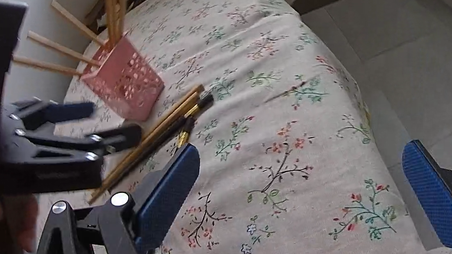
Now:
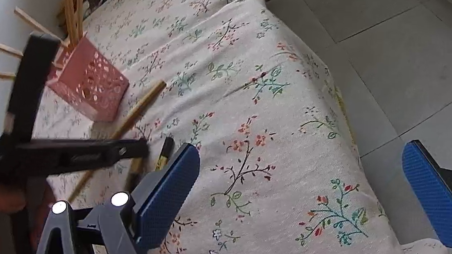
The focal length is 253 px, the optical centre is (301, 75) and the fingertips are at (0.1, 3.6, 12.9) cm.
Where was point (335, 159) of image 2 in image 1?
[368, 161]
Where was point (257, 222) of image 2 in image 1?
[292, 217]
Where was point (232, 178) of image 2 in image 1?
[270, 177]
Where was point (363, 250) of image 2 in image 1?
[391, 244]
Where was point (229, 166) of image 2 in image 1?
[267, 166]
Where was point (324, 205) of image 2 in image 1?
[358, 202]
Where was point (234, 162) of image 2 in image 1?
[273, 163]
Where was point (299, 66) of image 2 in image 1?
[336, 78]
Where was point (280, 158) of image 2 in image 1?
[318, 159]
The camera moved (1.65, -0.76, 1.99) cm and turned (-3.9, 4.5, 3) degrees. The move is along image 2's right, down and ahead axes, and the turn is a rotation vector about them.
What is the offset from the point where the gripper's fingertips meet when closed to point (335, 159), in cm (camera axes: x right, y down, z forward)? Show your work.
Match in image 1: (368, 161)
Lens distortion: too large to triangulate
Depth by eye ≈ 17.1 cm
Right of the camera ≈ 2.4 cm
Down from the camera ≈ 5.9 cm
From the fingertips = (right, down, depth) - fingertips = (2.4, 5.9, 17.1) - (0.1, 3.6, 12.9) = (2.3, 2.3, 4.2) cm
Between the fingers? no
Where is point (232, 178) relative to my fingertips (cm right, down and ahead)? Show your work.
Match in image 1: (270, 177)
Lens distortion: too large to triangulate
Depth by eye ≈ 18.0 cm
Right of the camera ≈ -5.4 cm
Down from the camera ≈ 8.0 cm
From the fingertips = (right, down, depth) - fingertips = (-5.4, 8.0, 18.0) - (0.1, 3.6, 12.9) = (-5.5, 4.4, 5.1) cm
Between the fingers? no
